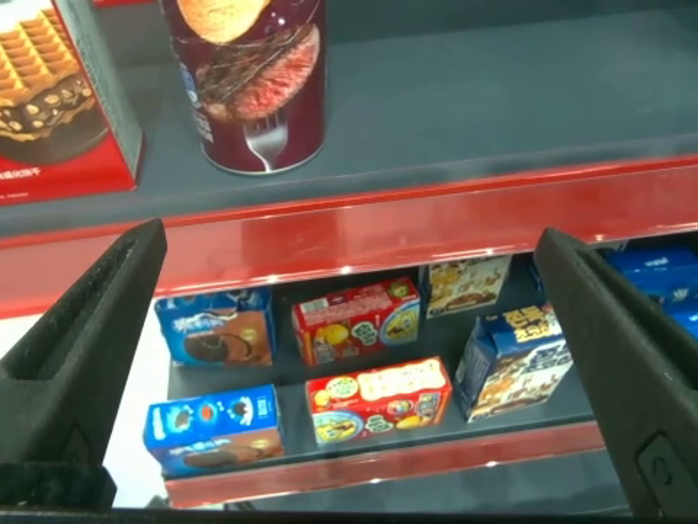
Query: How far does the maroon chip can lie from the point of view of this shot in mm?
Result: 170 mm
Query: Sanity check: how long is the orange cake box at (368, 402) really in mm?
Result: 132 mm
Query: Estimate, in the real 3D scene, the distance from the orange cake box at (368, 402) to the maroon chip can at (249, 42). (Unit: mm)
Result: 344 mm
